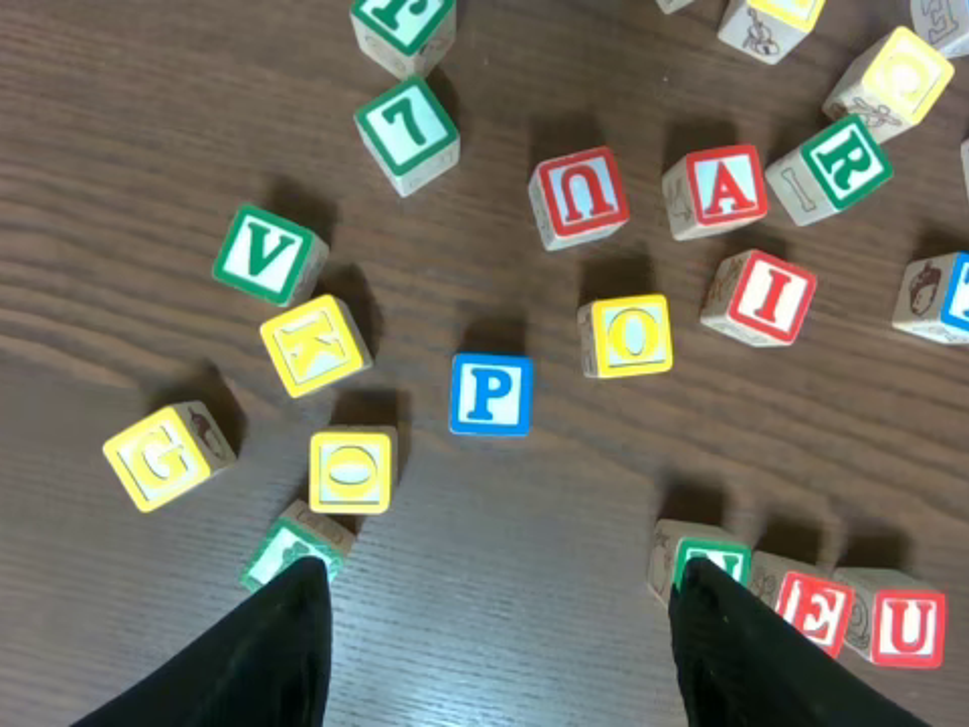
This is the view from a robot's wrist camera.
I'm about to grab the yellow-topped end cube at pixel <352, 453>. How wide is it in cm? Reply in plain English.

The yellow-topped end cube at pixel <352, 453> is approximately 3.1 cm in width.

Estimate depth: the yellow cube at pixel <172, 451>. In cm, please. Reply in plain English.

In camera coordinates, the yellow cube at pixel <172, 451> has a depth of 24.0 cm.

